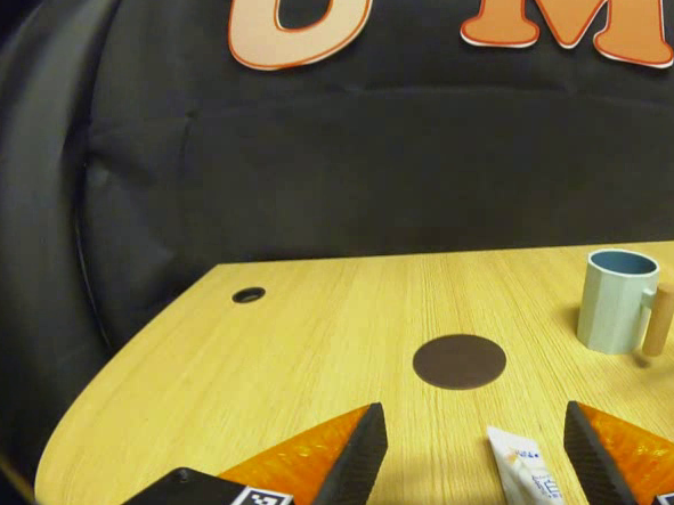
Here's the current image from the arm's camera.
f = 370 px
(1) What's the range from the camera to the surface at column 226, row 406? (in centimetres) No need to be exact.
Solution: 33 centimetres.
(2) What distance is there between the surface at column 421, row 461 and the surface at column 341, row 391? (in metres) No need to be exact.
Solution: 0.12 metres.
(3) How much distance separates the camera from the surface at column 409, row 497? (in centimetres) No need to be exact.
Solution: 20 centimetres.
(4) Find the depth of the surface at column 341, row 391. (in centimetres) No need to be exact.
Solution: 33 centimetres.
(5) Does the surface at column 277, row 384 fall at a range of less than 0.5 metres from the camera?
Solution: Yes.
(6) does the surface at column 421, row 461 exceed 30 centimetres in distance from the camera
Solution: No.
